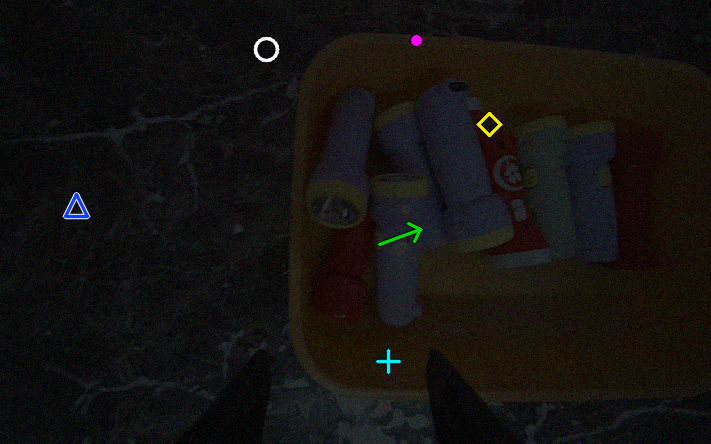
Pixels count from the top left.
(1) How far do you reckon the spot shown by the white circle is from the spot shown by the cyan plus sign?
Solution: About 29.9 centimeters
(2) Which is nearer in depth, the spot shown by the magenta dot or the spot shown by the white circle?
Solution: The spot shown by the magenta dot
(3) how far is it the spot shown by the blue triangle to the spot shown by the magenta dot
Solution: About 32.9 centimeters
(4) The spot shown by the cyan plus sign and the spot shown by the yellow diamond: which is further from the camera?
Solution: The spot shown by the yellow diamond
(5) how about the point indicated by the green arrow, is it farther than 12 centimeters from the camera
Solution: Yes
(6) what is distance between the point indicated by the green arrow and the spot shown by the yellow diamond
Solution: About 13.6 centimeters
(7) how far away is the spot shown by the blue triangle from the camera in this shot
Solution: About 23.2 centimeters
